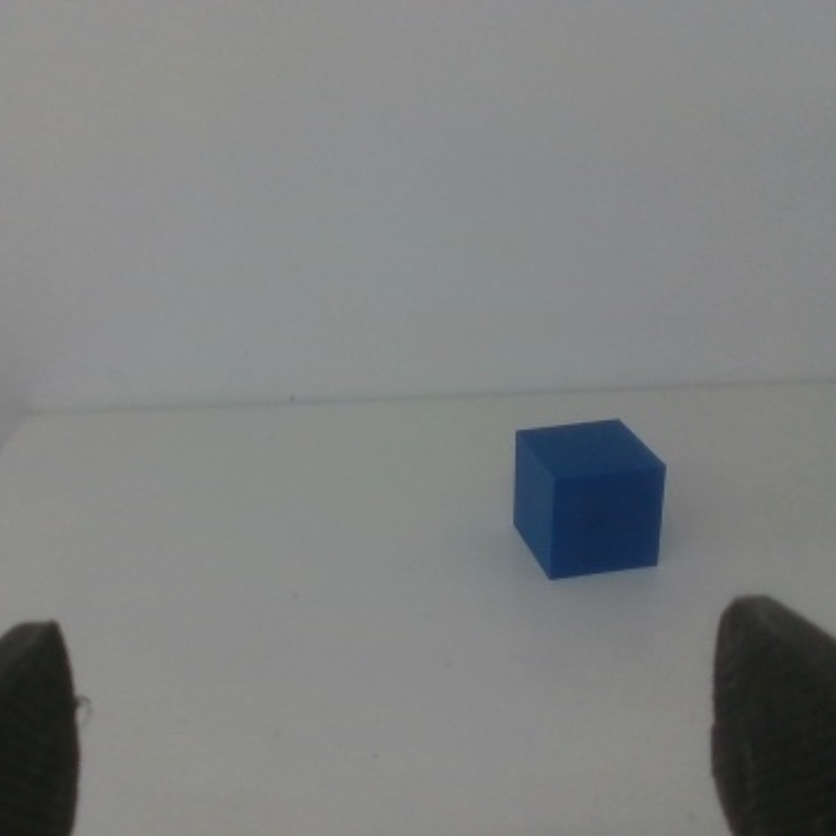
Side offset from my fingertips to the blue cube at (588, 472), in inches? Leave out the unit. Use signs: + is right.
3.5

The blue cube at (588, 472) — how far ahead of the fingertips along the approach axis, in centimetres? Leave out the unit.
30.8

